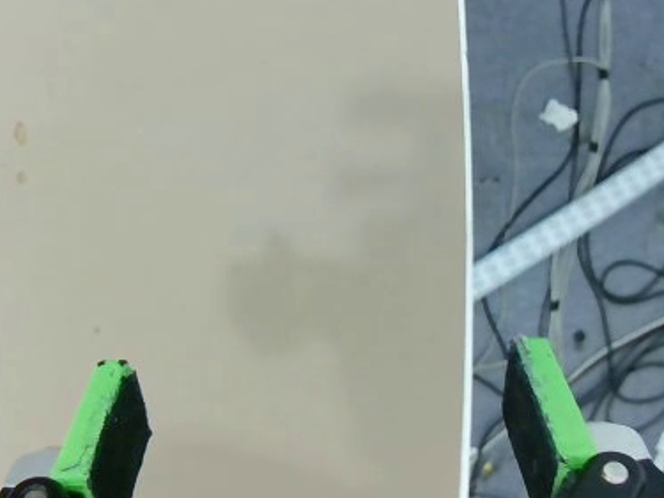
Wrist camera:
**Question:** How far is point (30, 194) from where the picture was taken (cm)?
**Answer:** 30.4 cm

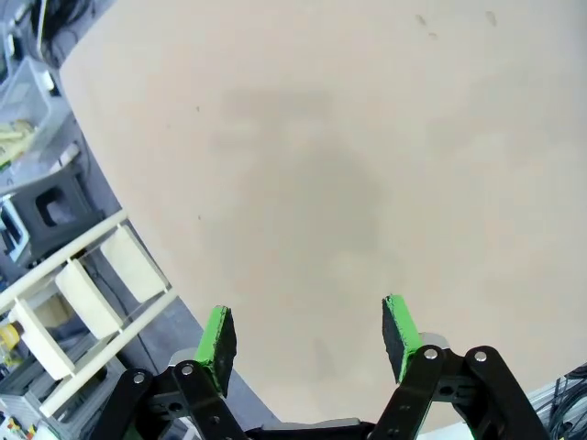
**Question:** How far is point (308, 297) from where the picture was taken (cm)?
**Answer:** 30.4 cm

